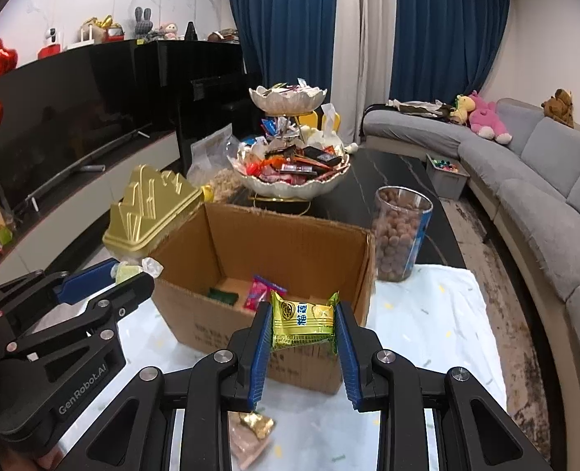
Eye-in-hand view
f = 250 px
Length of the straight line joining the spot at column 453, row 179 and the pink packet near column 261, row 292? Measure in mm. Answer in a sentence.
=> The vector from the spot at column 453, row 179 to the pink packet near column 261, row 292 has a length of 1595 mm.
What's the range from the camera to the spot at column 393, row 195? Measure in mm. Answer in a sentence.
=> Seen from the camera, the spot at column 393, row 195 lies at a depth of 419 mm.
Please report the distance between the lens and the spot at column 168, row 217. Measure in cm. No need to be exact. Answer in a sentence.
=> The spot at column 168, row 217 appears at a camera distance of 41 cm.
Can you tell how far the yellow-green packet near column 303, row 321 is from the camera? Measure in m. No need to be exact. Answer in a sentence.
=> Looking through the camera, the yellow-green packet near column 303, row 321 is about 0.11 m away.
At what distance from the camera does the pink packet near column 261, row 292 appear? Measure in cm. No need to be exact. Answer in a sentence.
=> From the lens, the pink packet near column 261, row 292 is about 36 cm away.
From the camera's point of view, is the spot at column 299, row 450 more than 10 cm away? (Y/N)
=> Y
